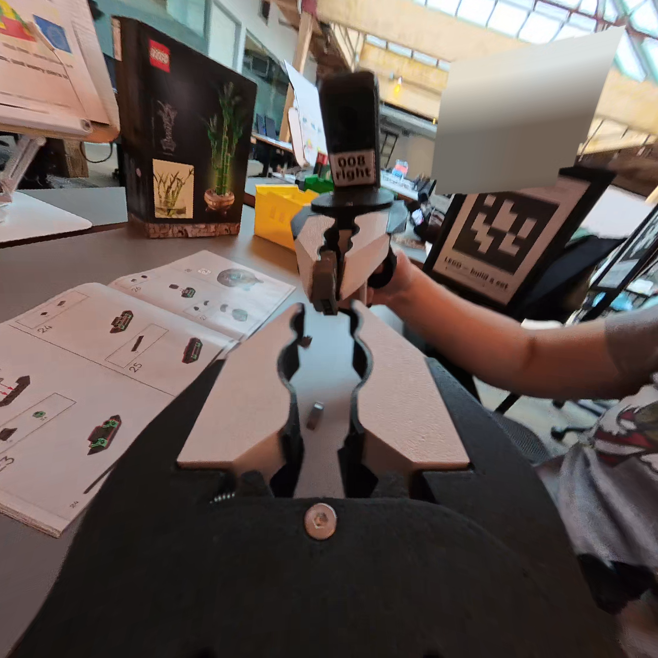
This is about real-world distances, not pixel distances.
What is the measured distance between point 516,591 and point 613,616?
0.275m

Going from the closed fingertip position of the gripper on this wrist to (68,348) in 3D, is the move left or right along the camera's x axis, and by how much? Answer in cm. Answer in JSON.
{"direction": "left", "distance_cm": 22.4}

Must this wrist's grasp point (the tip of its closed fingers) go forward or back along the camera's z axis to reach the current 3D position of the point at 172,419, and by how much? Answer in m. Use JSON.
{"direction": "back", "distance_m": 0.079}

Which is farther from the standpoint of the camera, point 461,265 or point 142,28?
point 461,265

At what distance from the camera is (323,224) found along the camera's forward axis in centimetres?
21.0

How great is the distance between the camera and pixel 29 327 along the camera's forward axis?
243 millimetres

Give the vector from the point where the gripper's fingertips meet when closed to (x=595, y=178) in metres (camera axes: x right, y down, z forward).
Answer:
(0.472, -0.252, 0.336)

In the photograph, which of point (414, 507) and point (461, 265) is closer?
point (414, 507)

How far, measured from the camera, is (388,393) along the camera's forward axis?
0.265 feet

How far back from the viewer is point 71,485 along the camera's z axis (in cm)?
16.5

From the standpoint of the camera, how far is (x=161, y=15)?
13.203ft

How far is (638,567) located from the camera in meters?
0.195

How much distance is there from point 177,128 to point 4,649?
20.77 inches

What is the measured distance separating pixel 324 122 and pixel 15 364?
307 millimetres

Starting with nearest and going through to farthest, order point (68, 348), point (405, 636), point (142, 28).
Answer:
point (405, 636) → point (68, 348) → point (142, 28)

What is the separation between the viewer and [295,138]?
48.87 inches

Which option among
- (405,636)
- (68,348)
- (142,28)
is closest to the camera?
(405,636)

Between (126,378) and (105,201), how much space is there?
1.579 feet

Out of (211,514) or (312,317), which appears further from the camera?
(312,317)

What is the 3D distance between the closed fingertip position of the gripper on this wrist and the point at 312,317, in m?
0.264

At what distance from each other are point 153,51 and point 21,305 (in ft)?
1.121

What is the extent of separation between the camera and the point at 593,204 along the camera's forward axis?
19.68 inches

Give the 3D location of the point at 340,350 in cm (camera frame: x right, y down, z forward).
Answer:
(1.6, 2.8, 36.8)

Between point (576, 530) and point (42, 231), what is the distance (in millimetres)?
680

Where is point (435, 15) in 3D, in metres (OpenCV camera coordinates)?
(1.688, -4.950, 4.365)

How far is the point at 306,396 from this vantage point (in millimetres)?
281

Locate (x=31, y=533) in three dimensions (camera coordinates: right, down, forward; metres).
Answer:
(-0.156, 0.107, 0.144)
